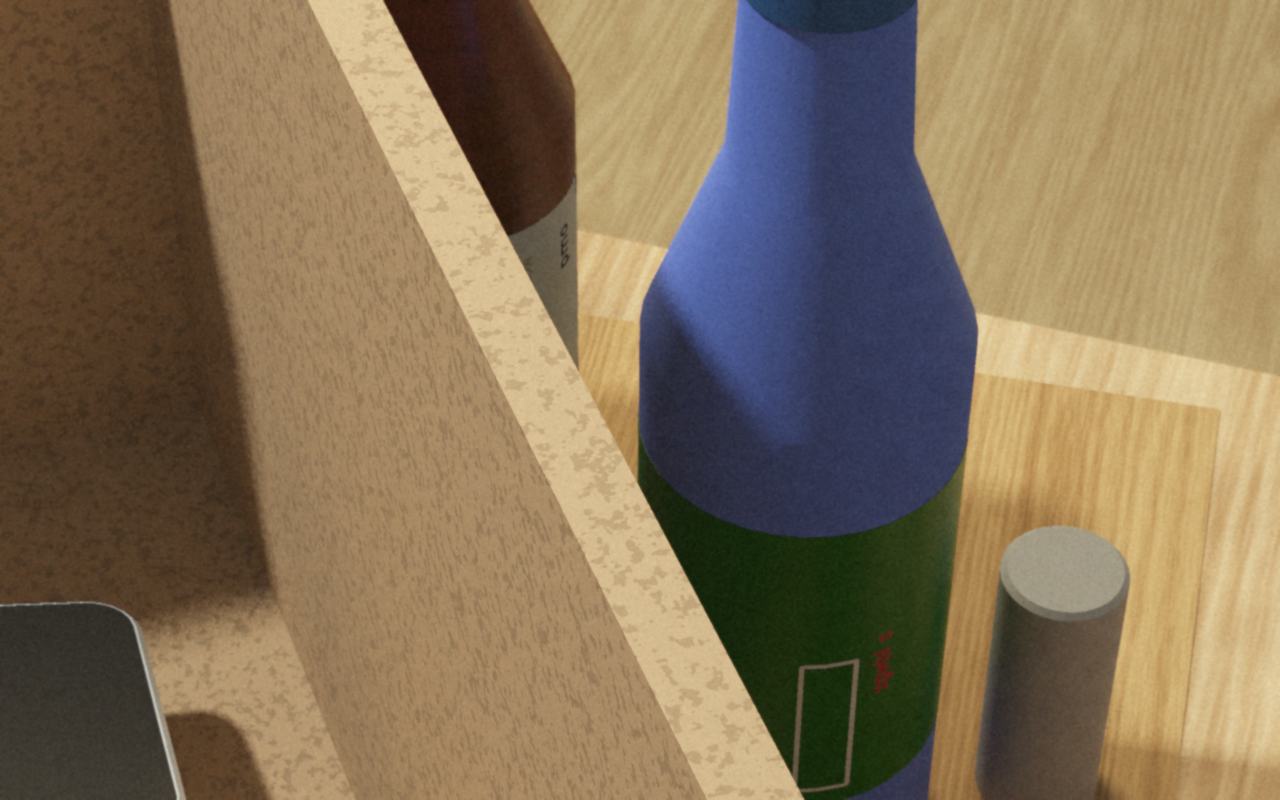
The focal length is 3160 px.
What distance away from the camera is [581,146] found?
186.9 centimetres

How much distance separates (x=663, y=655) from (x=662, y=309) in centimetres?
16.1

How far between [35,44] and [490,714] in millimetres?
225

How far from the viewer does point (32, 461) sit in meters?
0.723

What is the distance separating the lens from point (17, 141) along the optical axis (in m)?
0.667

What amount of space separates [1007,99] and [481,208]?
147.6 cm

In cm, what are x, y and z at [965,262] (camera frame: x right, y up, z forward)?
(18.5, 7.8, 179.7)

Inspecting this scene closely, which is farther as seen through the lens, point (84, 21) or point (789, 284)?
point (84, 21)

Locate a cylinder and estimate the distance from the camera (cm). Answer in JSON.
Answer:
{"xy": [1051, 665], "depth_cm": 61.8}

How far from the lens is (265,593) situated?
0.695 meters

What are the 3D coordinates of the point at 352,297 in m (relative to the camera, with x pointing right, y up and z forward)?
(-0.047, 0.017, 0.517)

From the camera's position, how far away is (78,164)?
2.220 ft

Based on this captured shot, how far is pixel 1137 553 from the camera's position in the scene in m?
0.709

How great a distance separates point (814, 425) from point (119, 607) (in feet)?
0.706

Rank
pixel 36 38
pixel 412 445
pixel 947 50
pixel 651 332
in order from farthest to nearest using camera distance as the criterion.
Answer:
1. pixel 947 50
2. pixel 36 38
3. pixel 651 332
4. pixel 412 445

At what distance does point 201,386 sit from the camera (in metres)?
0.723

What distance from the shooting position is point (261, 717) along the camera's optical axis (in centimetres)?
66.9

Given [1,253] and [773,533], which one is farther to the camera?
[1,253]
